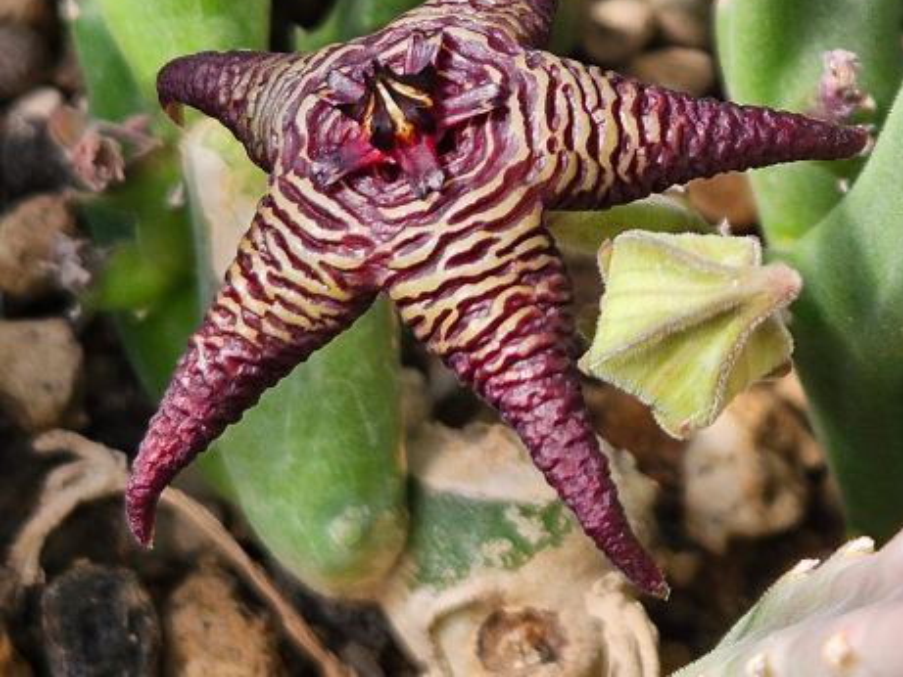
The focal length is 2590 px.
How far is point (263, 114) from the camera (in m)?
0.164
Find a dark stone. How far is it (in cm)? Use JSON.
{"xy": [98, 625], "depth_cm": 18.3}
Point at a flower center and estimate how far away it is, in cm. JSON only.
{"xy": [398, 108], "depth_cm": 15.7}
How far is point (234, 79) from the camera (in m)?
0.167
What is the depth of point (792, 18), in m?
0.186
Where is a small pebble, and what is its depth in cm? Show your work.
Pixel: (747, 470)
Edge pixels: (712, 550), (780, 382)
Apparent span = sqrt((780 - 712)^2 + (550 - 382)^2) = 181 px
True span: about 1.4 cm
Distance = focal length * true span / apparent span = 2590 * 1.4 / 181 = 20.0 cm
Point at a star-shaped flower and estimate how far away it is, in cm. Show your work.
Pixel: (445, 206)
Edge pixels: (128, 488), (639, 83)
Apparent span = sqrt((639 - 128)^2 + (488 - 83)^2) = 652 px
True span: about 4.0 cm
Distance = focal length * true span / apparent span = 2590 * 4.0 / 652 = 15.9 cm
